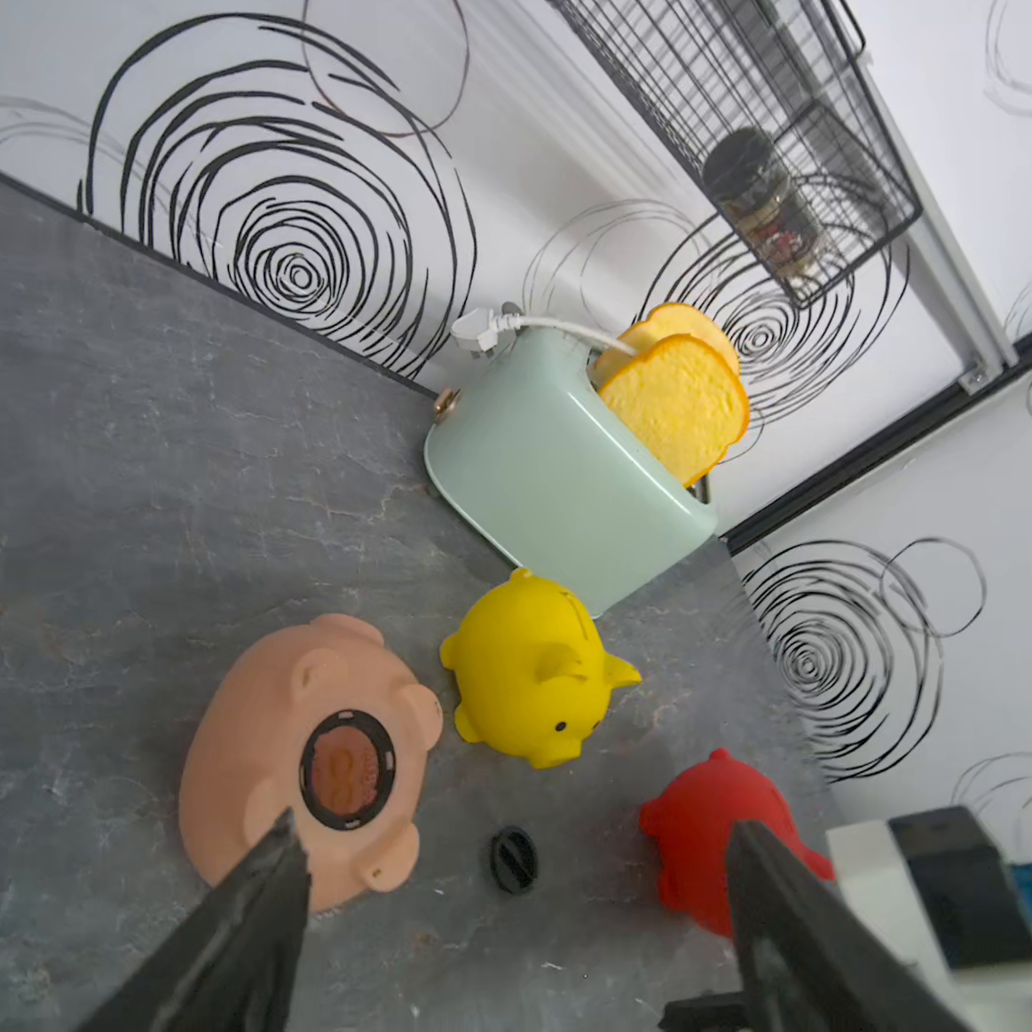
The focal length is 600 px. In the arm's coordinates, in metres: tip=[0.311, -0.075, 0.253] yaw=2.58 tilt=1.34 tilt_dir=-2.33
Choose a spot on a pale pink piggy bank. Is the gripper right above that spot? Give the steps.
Pale pink piggy bank: at (320, 727)
Where the gripper would land: (97, 1026)
Gap right in the picture ≈ 0.024 m
Gap up in the picture ≈ 0.085 m
Picture right, in the arm's axes = (cos(yaw), sin(yaw)) = (cos(2.58), sin(2.58)) = (-0.846, 0.533)
Picture up, in the arm's axes = (-sin(yaw), cos(yaw)) = (-0.533, -0.846)
Move = gap right × picture right + gap up × picture up = 0.024 × (-0.846, 0.533) + 0.085 × (-0.533, -0.846) = (-0.066, -0.059) m
New position = tip + move = (0.311, -0.075) + (-0.066, -0.059) = (0.245, -0.134) m
Distance to move = √((-0.066)² + (-0.059)²) = 0.089 m
Lined up (within 0.02 m)? 0.089 ≥ 0.02, so no
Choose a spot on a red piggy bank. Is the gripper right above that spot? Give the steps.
Red piggy bank: at (723, 793)
Where the gripper would land: (97, 1026)
Gap right in the picture ≈ 0.347 m
Gap up in the picture ≈ 0.146 m
Picture right, in the arm's axes = (cos(yaw), sin(yaw)) = (cos(2.58), sin(2.58)) = (-0.846, 0.533)
Picture up, in the arm's axes = (-sin(yaw), cos(yaw)) = (-0.533, -0.846)
Move = gap right × picture right + gap up × picture up = 0.347 × (-0.846, 0.533) + 0.146 × (-0.533, -0.846) = (-0.371, 0.061) m
New position = tip + move = (0.311, -0.075) + (-0.371, 0.061) = (-0.060, -0.014) m
Distance to move = √((-0.371)² + 0.061²) = 0.376 m
Lined up (within 0.02 m)? 0.376 ≥ 0.02, so no
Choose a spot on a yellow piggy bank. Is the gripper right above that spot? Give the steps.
Yellow piggy bank: at (528, 660)
Where the gripper would land: (97, 1026)
Gap right in the picture ≈ 0.150 m
Gap up in the picture ≈ 0.171 m
Picture right, in the arm's axes = (cos(yaw), sin(yaw)) = (cos(2.58), sin(2.58)) = (-0.846, 0.533)
Picture up, in the arm's axes = (-sin(yaw), cos(yaw)) = (-0.533, -0.846)
Move = gap right × picture right + gap up × picture up = 0.150 × (-0.846, 0.533) + 0.171 × (-0.533, -0.846) = (-0.218, -0.065) m
New position = tip + move = (0.311, -0.075) + (-0.218, -0.065) = (0.093, -0.140) m
Distance to move = √((-0.218)² + (-0.065)²) = 0.227 m
Lined up (within 0.02 m)? 0.227 ≥ 0.02, so no
